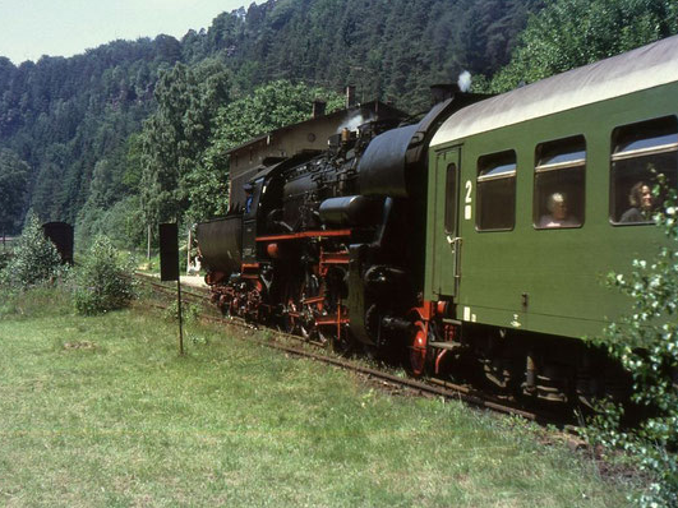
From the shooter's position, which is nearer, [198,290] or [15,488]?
[15,488]

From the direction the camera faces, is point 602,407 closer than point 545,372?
Yes

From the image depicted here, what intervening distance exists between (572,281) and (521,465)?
5.67ft

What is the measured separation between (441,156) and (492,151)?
4.08 feet

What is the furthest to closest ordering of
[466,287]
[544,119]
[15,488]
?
[466,287]
[544,119]
[15,488]

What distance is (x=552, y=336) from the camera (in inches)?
284

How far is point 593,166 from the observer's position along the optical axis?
20.6ft

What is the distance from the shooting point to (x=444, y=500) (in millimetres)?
5330

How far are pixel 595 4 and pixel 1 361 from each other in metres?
21.6

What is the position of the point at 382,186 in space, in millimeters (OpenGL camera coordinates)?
(650, 1003, -10526)

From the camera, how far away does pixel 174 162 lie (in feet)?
196

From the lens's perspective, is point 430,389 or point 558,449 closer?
point 558,449

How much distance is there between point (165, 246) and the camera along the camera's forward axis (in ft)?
44.4

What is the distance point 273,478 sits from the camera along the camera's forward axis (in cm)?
607

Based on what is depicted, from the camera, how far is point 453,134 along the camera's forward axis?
346 inches

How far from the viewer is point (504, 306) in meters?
7.50

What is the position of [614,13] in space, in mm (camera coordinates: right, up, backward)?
(9339, 8150, -23752)

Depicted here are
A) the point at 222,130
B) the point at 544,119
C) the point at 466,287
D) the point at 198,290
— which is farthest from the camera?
the point at 222,130

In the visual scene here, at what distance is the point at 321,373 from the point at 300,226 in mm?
4789

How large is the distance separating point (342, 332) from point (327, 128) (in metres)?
22.7

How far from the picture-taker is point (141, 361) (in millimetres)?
12239

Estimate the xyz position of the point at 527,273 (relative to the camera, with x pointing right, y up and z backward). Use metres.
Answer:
(1.92, -0.20, -7.13)

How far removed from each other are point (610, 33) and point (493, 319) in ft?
64.1
